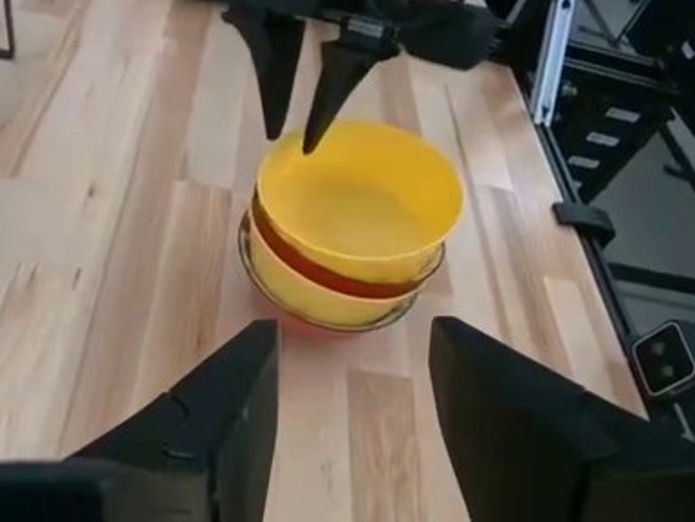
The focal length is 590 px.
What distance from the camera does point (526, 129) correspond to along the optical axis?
64.5 centimetres

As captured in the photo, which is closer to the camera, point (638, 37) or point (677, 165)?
point (677, 165)

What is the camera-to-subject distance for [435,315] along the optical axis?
443mm

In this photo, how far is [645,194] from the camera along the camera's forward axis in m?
2.270

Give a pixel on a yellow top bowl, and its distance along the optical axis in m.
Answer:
(356, 203), 0.363 m

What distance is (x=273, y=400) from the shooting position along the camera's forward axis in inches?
3.66

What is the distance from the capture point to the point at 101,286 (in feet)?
1.213

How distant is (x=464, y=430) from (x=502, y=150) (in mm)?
551

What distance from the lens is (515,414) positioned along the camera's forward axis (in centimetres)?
7.5

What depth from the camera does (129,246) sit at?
395 mm

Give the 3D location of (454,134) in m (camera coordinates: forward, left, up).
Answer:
(0.599, -0.107, 0.129)

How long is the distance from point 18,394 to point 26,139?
210mm

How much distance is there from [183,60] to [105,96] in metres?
0.094

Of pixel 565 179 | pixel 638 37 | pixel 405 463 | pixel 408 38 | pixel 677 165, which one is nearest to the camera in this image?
pixel 408 38

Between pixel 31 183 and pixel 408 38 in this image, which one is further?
pixel 31 183

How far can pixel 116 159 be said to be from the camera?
441 mm

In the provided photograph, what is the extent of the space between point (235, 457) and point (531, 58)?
725 mm

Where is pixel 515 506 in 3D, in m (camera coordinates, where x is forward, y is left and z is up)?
(0.077, -0.021, -0.031)
